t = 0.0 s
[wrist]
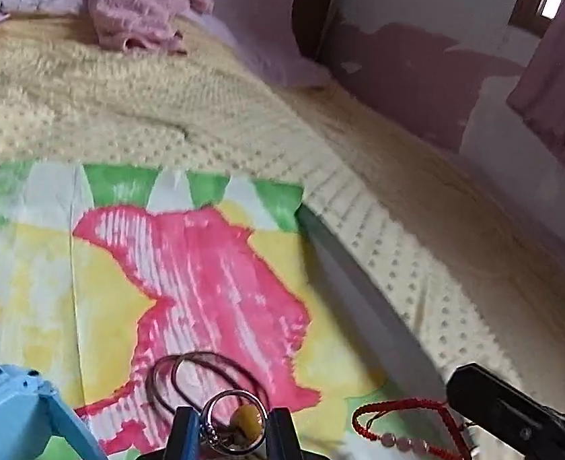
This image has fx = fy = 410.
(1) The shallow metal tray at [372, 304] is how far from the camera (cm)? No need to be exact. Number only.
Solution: 28
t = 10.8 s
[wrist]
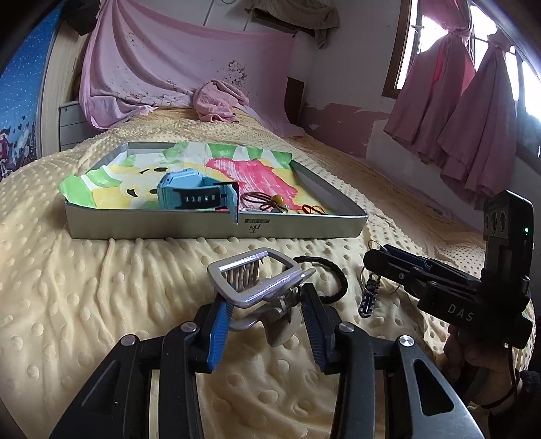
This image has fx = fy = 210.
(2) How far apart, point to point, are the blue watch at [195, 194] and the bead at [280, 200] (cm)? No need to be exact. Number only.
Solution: 11
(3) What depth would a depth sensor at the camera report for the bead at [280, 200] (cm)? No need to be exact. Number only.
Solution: 24
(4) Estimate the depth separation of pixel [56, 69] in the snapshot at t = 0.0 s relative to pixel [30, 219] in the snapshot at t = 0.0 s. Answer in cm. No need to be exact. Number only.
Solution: 35
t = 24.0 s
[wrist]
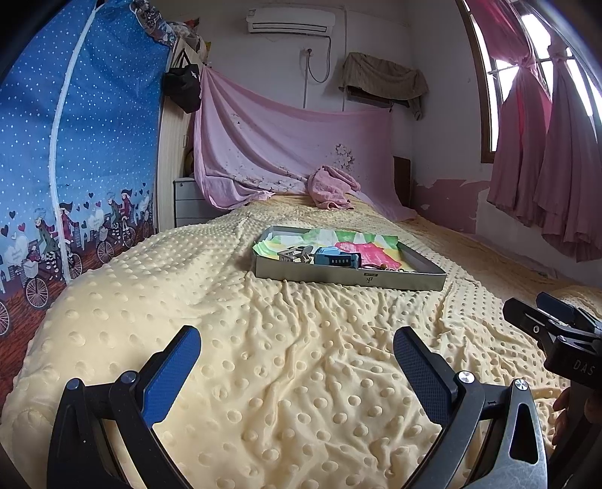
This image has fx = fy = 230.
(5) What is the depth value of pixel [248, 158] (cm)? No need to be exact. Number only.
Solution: 153
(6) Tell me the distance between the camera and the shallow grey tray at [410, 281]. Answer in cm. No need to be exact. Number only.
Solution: 36
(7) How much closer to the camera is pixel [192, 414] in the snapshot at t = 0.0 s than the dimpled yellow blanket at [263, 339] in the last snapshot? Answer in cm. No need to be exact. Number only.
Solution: 12
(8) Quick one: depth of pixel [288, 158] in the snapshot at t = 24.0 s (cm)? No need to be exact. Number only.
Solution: 163
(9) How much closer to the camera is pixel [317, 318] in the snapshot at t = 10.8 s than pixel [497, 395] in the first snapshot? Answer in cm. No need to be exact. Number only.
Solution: 5
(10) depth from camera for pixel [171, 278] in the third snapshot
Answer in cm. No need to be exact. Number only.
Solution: 22
